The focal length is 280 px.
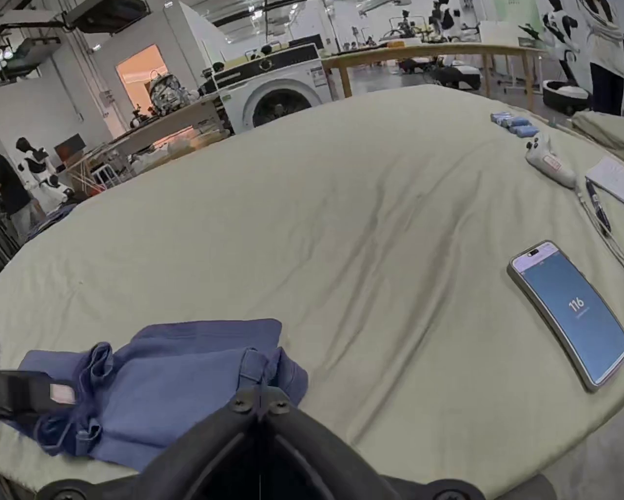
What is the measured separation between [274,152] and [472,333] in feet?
1.994

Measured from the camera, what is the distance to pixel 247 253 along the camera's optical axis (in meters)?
0.364

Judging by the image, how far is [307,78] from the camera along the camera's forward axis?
135.8 cm

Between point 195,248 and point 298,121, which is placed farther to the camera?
point 298,121

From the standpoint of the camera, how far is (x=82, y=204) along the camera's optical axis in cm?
97.5

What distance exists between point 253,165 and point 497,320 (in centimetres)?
59.0

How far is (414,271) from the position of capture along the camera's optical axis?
0.898ft

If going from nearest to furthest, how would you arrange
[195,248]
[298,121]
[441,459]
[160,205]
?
[441,459] < [195,248] < [160,205] < [298,121]

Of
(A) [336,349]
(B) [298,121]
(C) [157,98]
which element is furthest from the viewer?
(C) [157,98]

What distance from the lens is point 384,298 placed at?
0.258m

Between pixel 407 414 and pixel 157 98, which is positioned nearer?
pixel 407 414

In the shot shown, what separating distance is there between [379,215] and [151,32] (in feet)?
22.733

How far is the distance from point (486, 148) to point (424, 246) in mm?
321

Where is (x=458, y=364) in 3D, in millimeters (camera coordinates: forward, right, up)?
(191, 120, -87)

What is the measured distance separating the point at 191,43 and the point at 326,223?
659.8cm

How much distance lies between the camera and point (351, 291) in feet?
0.900

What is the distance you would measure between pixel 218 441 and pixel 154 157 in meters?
2.372

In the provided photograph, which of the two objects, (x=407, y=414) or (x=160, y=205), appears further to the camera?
(x=160, y=205)

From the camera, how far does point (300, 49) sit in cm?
126.0

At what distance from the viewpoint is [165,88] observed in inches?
55.66

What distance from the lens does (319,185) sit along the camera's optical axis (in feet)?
1.522

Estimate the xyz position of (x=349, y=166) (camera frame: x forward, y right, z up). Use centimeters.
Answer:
(49.5, 7.2, 15.1)

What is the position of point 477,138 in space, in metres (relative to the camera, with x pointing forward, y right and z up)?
(0.490, 0.349, 0.227)
